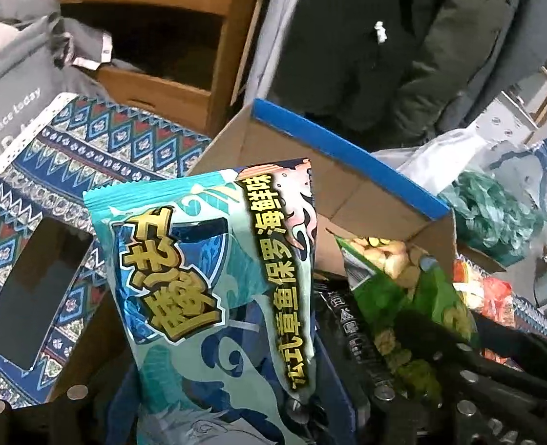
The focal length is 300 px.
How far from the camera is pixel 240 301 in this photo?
0.085 metres

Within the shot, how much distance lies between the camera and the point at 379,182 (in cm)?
27.8

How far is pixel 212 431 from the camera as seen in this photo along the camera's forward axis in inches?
3.14

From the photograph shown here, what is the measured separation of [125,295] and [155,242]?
18mm

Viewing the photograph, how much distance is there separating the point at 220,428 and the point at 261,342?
0.112ft

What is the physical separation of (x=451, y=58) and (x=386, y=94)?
0.475 ft

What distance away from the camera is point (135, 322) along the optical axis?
0.078 metres

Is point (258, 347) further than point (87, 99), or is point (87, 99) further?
point (87, 99)

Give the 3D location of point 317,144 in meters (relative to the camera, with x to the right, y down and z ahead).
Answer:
(0.042, -0.074, 0.273)

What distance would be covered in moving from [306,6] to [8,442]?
0.554 metres

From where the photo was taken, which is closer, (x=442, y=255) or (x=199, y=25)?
(x=442, y=255)

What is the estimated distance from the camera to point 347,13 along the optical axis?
38.2 cm

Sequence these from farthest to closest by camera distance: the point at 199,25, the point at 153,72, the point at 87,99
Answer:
1. the point at 153,72
2. the point at 199,25
3. the point at 87,99

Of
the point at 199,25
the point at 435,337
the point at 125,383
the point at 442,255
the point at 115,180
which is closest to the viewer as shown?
the point at 125,383

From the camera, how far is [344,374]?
0.077 meters

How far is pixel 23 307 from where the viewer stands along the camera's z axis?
20.7cm

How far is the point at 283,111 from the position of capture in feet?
0.851

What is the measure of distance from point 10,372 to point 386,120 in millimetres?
646

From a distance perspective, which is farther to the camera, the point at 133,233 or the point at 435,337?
the point at 435,337

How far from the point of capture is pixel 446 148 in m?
0.465

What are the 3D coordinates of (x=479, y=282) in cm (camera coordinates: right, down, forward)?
(26.2, 6.5, 30.6)

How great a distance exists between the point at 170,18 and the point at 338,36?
48.9 centimetres

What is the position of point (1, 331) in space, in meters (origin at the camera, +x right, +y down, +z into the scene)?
(-0.259, 0.099, 0.184)
